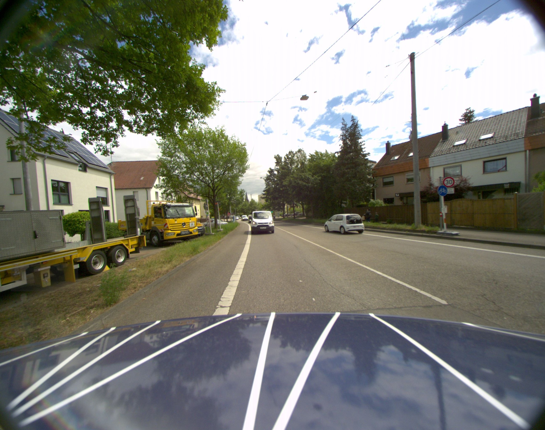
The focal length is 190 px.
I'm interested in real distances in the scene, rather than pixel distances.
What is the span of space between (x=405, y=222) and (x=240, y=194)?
3303cm

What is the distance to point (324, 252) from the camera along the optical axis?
27.0 ft

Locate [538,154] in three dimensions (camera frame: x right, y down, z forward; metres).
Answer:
(20.83, -4.95, 15.06)

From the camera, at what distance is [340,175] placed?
25.2 m

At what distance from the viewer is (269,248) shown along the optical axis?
9.73 meters

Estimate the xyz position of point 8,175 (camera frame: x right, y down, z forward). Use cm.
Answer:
(-2248, -352, 1626)

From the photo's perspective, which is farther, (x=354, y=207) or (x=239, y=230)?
(x=354, y=207)

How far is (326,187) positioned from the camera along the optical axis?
3027 cm

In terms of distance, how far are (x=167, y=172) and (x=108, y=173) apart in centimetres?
1458

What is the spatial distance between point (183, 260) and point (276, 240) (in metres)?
6.23

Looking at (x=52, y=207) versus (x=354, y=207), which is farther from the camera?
(x=354, y=207)

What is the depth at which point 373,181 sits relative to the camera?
24.1m

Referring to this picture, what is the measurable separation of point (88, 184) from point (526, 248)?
33.5 meters

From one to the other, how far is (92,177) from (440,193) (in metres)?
31.9

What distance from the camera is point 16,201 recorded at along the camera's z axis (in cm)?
1636

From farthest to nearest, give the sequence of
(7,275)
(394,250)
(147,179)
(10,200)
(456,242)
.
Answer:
(147,179)
(10,200)
(456,242)
(394,250)
(7,275)

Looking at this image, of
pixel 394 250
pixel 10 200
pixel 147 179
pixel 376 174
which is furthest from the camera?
pixel 147 179

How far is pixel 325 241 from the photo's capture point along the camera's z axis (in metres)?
11.5

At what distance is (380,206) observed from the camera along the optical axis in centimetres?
2043

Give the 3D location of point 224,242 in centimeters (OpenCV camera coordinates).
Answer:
(-314, 165, 1229)

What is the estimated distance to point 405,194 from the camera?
71.1 feet

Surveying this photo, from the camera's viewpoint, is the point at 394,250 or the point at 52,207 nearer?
the point at 394,250

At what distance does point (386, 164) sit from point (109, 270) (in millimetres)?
28572
